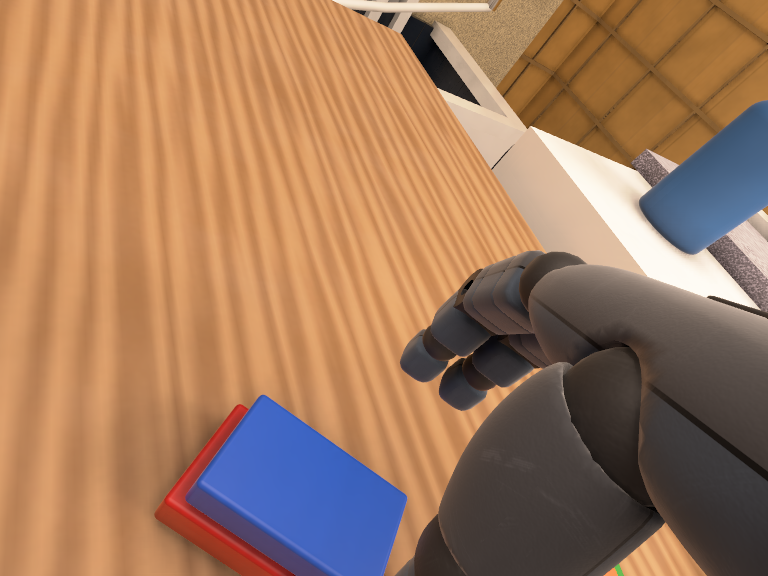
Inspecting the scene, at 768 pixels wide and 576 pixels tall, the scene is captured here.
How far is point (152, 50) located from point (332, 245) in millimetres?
198

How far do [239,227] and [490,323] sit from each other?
183mm

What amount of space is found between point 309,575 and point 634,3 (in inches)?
106.43

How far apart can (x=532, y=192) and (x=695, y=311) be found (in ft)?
1.732

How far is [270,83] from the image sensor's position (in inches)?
15.67

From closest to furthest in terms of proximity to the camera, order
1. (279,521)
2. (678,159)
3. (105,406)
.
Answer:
(279,521)
(105,406)
(678,159)

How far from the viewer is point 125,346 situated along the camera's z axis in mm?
197

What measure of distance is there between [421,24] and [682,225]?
1.647 metres

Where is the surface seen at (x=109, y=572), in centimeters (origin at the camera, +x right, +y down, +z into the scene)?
(-8.9, 9.2, 15.0)

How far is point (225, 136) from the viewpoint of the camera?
32.1cm

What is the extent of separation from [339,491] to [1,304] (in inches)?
5.91

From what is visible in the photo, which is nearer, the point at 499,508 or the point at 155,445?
the point at 499,508

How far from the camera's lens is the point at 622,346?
0.248ft

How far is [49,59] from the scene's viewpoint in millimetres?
276

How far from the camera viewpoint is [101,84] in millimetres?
287

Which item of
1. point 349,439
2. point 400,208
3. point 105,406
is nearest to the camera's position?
point 105,406

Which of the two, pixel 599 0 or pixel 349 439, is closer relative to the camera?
pixel 349 439

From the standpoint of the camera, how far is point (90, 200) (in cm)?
23.2

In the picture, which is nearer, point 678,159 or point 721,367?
point 721,367

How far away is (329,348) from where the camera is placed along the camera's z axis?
25.5 centimetres

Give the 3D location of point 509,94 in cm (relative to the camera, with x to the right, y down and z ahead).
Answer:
(66.8, -103.0, 247.1)

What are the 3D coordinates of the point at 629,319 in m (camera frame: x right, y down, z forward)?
(0.038, 0.005, 0.072)

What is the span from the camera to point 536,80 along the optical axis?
8.057 feet
